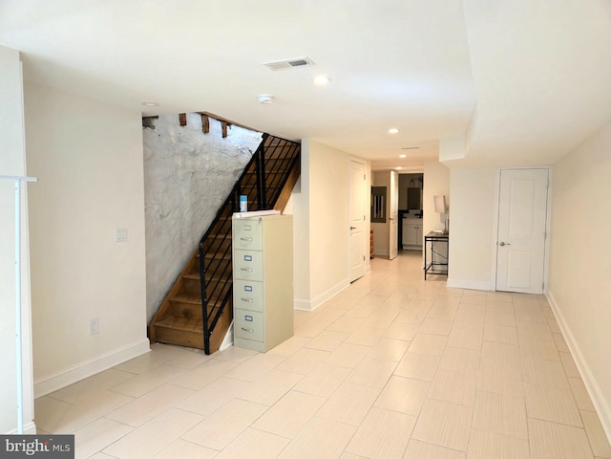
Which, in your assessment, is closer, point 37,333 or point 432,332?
point 37,333

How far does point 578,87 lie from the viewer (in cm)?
204

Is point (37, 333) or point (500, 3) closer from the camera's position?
point (500, 3)

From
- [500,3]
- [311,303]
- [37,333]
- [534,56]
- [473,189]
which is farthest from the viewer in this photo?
[473,189]

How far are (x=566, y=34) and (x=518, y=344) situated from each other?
11.0 feet

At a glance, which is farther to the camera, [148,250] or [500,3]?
[148,250]

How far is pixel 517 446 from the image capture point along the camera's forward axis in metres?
2.29

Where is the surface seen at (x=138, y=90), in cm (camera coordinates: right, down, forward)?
(-127, -106, 294)

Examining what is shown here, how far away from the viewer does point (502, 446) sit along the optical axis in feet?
7.50

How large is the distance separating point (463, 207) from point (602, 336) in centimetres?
384

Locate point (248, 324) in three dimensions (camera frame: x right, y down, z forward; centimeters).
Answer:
(-57, 95, 385)

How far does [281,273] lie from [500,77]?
2.71 metres

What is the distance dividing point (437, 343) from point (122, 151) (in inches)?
141

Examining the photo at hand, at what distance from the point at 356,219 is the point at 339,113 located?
138 inches

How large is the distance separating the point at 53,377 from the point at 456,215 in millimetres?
5794

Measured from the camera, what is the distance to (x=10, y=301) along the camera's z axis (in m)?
2.24

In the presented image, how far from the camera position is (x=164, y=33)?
197 centimetres

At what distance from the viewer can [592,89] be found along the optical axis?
2057mm

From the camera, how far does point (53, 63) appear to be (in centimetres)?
241

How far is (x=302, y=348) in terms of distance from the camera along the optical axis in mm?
3863

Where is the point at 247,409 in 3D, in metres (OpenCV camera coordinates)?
(-0.41, 1.27, 2.72)

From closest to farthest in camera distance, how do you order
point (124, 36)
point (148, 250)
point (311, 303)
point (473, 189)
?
point (124, 36) → point (148, 250) → point (311, 303) → point (473, 189)

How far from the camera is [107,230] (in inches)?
132
